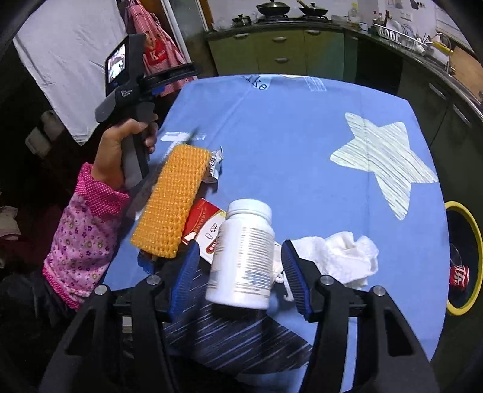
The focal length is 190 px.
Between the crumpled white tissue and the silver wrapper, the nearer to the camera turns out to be the crumpled white tissue.
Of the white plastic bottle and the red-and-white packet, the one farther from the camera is the red-and-white packet.
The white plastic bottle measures 1.8 inches across.
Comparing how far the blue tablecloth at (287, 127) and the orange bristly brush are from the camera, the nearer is the orange bristly brush.
